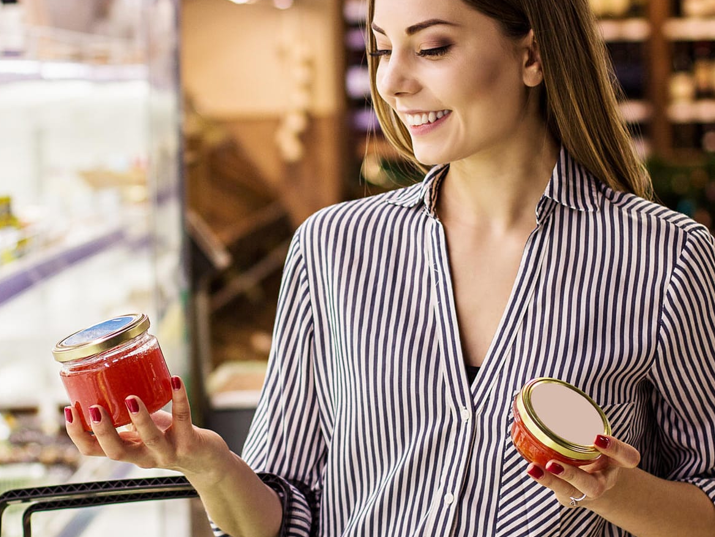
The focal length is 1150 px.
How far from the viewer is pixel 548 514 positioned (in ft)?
4.16

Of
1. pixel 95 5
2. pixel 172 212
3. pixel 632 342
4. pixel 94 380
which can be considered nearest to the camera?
pixel 94 380

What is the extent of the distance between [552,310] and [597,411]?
0.72ft

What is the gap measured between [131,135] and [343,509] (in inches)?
95.8

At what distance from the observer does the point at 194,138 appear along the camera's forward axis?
373 cm

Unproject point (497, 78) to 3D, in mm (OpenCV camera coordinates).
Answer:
(155, -211, 1284)

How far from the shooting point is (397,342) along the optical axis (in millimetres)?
1335

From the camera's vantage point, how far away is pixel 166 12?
2.93 meters

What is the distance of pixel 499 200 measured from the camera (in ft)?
4.58

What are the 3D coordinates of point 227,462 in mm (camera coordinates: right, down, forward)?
(-138, 206, 1220)

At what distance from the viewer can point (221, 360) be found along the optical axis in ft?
14.3

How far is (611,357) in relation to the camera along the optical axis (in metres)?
1.29

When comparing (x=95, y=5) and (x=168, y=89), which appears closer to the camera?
(x=168, y=89)

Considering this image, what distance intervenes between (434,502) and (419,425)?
9 centimetres

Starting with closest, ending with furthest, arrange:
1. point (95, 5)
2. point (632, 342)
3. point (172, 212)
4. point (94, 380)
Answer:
1. point (94, 380)
2. point (632, 342)
3. point (172, 212)
4. point (95, 5)

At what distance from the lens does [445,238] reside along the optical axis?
4.56 feet

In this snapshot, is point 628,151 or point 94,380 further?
point 628,151

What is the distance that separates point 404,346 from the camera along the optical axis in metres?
1.33

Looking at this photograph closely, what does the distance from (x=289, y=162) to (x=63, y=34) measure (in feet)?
13.6

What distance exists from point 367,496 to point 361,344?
7.1 inches

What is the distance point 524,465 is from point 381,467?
172 mm

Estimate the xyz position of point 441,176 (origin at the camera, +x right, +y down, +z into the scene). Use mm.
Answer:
(105, -115, 1448)
